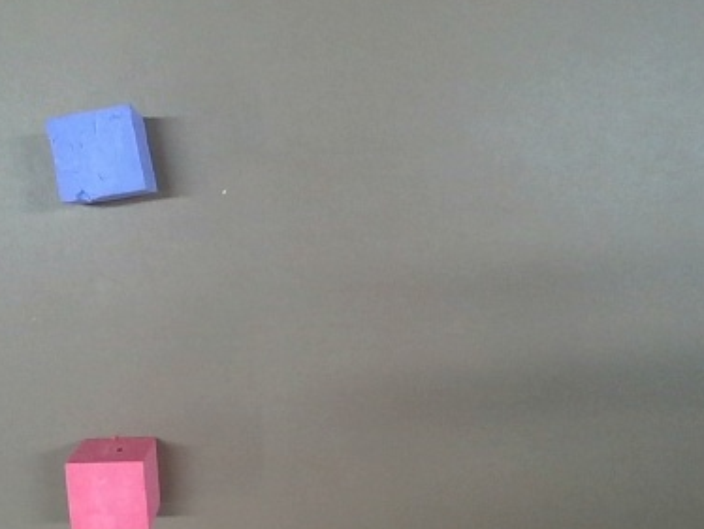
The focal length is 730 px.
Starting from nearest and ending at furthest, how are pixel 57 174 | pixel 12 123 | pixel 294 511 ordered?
pixel 57 174 < pixel 12 123 < pixel 294 511

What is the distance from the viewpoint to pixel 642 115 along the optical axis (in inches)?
23.66

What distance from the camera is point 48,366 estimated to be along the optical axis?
56.1cm

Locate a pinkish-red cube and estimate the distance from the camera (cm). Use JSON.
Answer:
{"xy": [112, 488], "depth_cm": 51.6}

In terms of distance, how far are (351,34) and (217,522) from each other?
1.319ft

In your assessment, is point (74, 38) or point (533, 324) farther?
point (533, 324)

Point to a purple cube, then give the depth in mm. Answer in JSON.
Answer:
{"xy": [100, 155], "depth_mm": 501}

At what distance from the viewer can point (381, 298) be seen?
1.927ft

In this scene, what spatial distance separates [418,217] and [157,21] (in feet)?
0.812

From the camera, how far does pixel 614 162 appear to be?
60.1 centimetres

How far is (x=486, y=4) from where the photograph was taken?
0.582 metres

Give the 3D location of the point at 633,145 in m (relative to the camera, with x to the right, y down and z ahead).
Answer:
(0.215, -0.089, 0.602)

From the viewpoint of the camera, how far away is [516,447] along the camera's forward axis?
60.8 cm

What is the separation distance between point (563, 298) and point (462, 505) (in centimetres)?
18.9

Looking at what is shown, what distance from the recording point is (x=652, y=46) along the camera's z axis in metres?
0.598

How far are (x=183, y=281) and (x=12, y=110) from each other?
0.603 feet

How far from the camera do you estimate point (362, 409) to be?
592 millimetres

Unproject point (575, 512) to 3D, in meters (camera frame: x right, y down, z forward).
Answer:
(0.187, 0.209, 0.618)

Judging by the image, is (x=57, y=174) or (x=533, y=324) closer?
(x=57, y=174)
